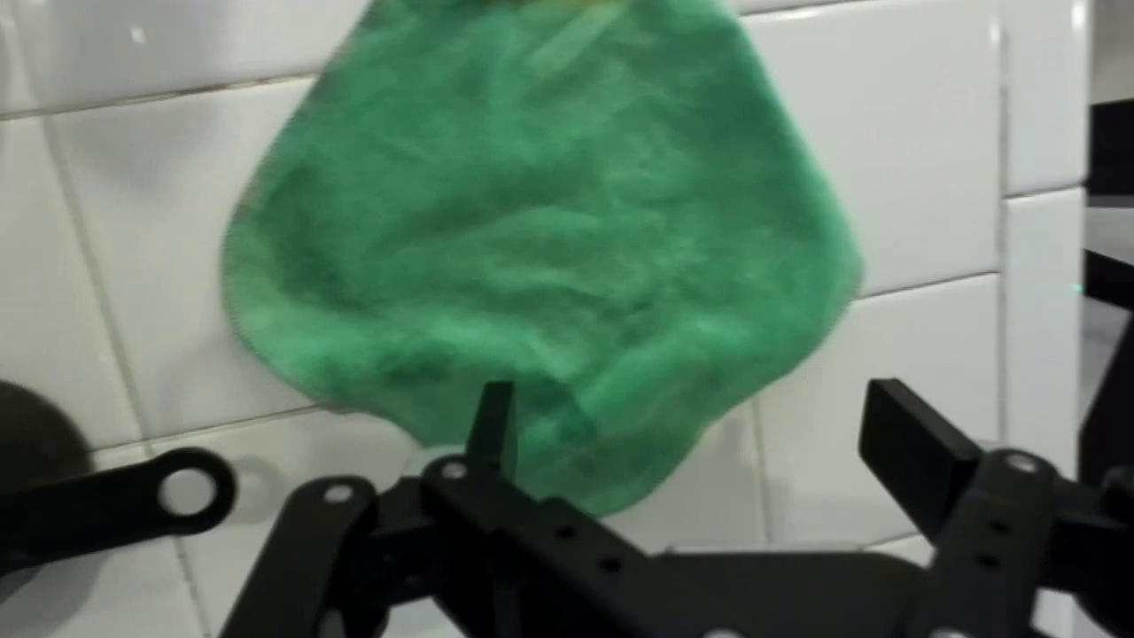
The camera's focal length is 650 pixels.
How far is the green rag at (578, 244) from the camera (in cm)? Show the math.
Real span ≈ 19.6 cm
Edge pixels: (325, 67), (774, 381)
Span in the image = √((774 - 325)² + (381 - 67)²) = 548 px
Depth = focal length × real span / span in the image = 650 × 19.6 / 548 = 23.2 cm
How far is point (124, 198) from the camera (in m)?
0.22
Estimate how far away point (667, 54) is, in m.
0.23
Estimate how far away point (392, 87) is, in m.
0.22
